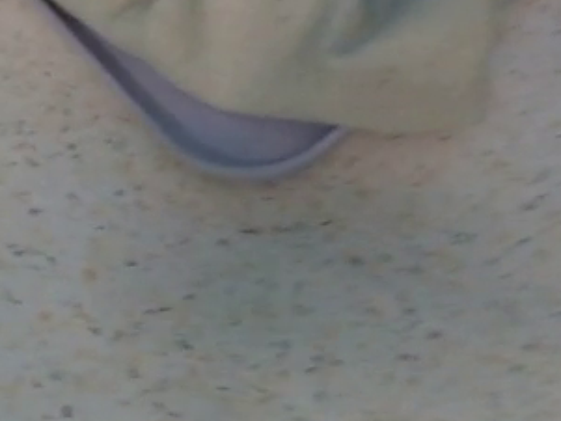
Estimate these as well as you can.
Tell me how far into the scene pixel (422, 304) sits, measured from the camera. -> 8.3 inches from the camera.
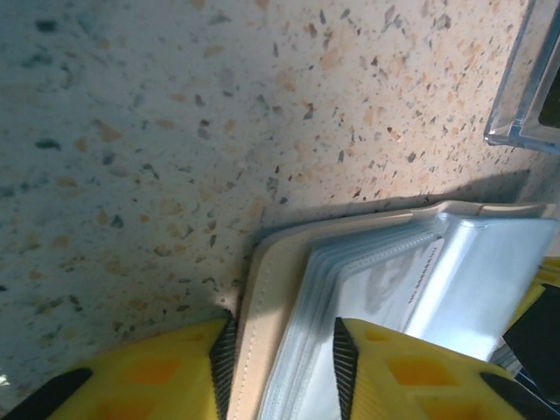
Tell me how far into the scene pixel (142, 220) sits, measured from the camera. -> 2.5 inches from the camera.
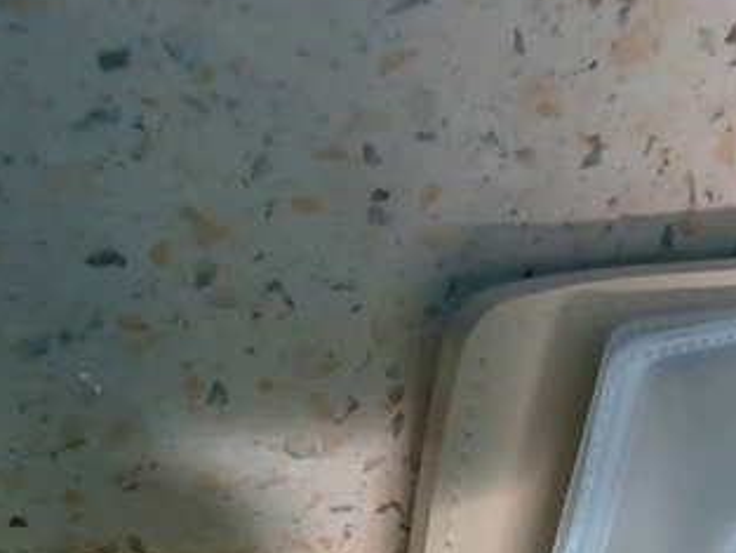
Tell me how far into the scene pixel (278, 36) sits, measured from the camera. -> 3.0 inches from the camera.
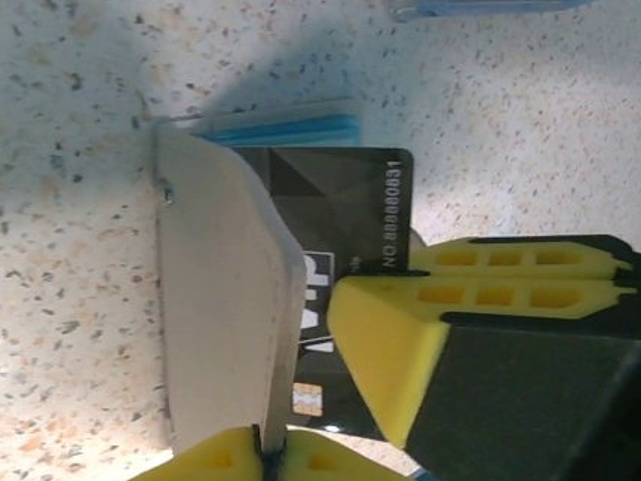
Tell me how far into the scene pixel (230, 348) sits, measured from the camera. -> 4.1 inches from the camera.
